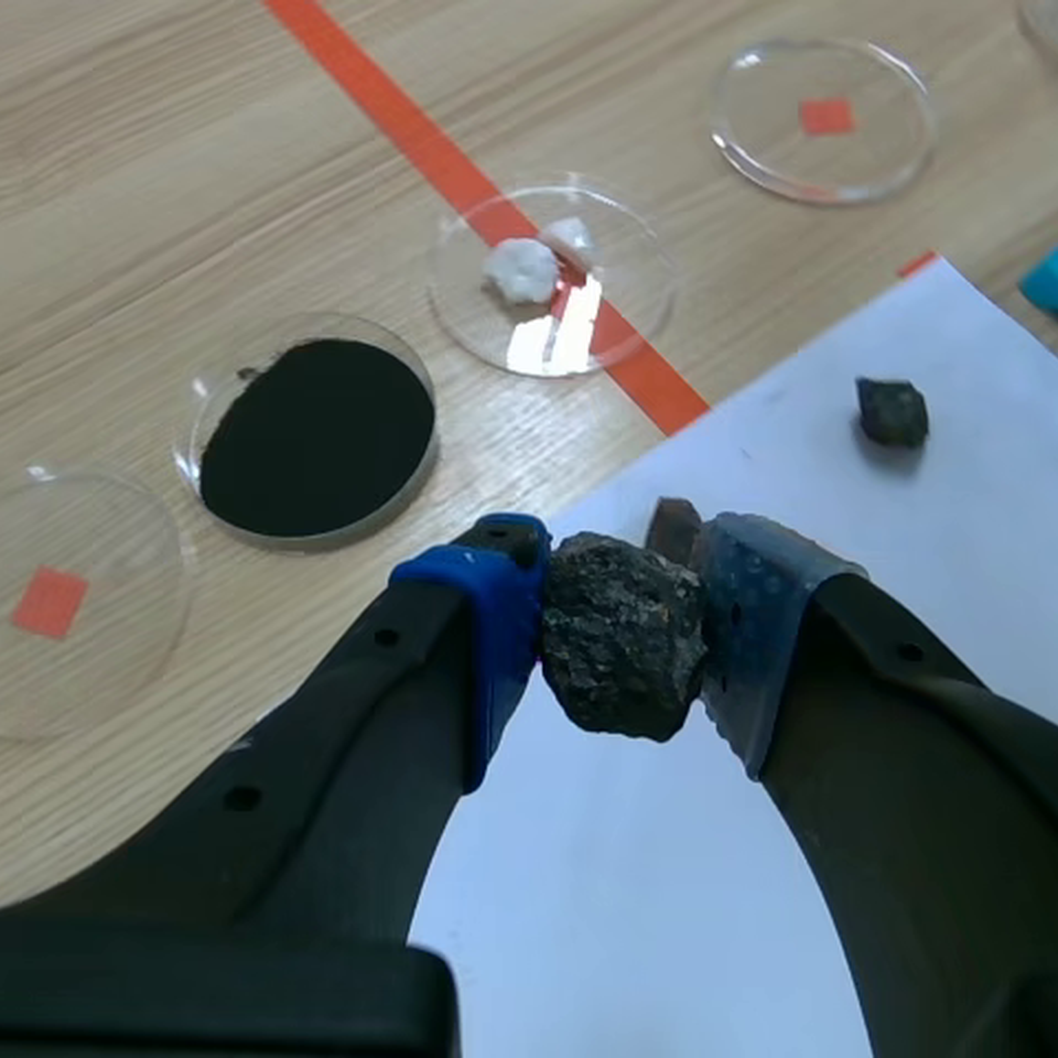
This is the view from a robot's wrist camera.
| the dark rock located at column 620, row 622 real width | 2.5 cm. |
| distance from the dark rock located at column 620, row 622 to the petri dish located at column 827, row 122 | 31.1 cm. |
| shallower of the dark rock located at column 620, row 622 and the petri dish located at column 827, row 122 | The dark rock. |
